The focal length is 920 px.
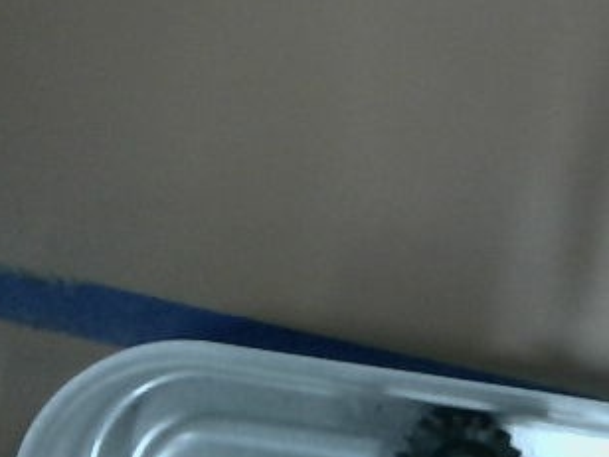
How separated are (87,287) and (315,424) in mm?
46

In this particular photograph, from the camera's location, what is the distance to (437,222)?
160 mm

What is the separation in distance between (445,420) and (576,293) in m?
0.032

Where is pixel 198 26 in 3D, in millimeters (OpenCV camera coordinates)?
(-18, -34, 160)

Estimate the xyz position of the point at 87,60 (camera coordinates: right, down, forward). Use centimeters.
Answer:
(-3.7, -2.9, 16.1)

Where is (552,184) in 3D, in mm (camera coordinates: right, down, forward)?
(44, -8, 158)

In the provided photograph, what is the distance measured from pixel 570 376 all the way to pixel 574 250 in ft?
0.075

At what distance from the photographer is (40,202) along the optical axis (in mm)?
164

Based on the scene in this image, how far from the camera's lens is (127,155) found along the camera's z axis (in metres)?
0.163

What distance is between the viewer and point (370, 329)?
6.42 inches

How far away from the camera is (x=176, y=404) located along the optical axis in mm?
163

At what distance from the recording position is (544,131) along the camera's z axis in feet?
0.517

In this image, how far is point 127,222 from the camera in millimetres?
164

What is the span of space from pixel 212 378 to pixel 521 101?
0.072 m

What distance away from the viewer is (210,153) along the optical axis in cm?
16.2

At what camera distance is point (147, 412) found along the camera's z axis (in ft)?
0.535
